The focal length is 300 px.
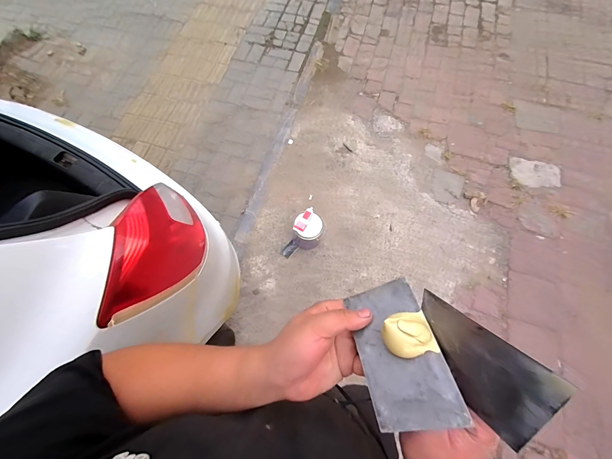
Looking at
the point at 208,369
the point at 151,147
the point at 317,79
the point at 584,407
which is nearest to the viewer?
the point at 208,369

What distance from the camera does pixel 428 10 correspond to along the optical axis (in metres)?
2.242

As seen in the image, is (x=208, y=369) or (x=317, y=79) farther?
(x=317, y=79)

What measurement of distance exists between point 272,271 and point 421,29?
2070 millimetres

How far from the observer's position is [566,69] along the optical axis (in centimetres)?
202.3

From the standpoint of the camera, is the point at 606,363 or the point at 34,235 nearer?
the point at 34,235

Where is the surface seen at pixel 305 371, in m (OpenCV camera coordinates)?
(0.000, 0.143, 0.301)

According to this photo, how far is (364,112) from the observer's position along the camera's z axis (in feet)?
6.339

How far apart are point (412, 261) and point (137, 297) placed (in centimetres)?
131.0

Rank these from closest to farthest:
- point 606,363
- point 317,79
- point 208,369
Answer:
point 208,369, point 606,363, point 317,79

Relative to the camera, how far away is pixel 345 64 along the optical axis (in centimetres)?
210.0

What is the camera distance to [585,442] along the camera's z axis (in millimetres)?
1224

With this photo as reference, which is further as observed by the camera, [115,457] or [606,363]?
[606,363]

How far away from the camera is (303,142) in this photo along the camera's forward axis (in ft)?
6.075

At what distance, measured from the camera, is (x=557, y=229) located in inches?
62.15

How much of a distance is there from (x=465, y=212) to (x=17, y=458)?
1.818 metres

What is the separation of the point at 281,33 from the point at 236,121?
2.801ft

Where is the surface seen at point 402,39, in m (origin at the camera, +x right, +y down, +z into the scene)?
(0.700, -1.373, 2.163)

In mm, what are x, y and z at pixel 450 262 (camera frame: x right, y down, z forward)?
(757, 171, 1563)

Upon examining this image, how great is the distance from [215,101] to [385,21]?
1.405 meters

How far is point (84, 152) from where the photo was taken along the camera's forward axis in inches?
44.39

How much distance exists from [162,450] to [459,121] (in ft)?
7.009

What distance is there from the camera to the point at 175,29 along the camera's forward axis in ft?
7.383
